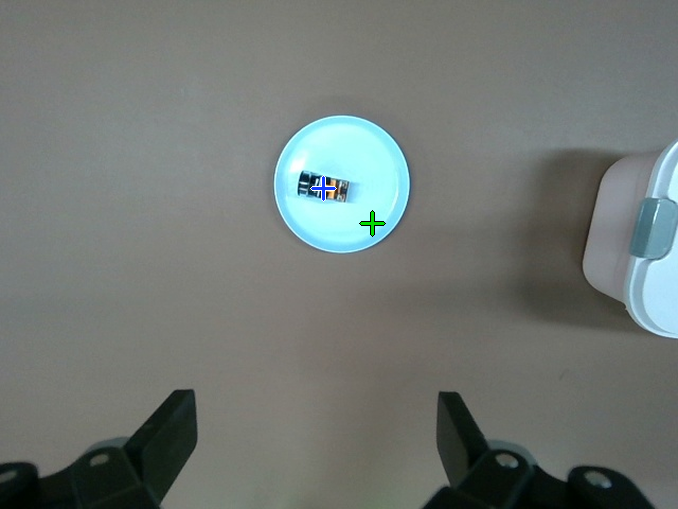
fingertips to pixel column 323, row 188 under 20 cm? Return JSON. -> {"result": false}
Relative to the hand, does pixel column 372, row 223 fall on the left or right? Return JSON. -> {"result": "right"}
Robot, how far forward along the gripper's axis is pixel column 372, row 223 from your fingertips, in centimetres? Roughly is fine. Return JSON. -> {"result_cm": 43}
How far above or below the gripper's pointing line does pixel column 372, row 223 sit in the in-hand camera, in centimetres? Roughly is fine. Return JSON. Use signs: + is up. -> {"up_cm": 8}
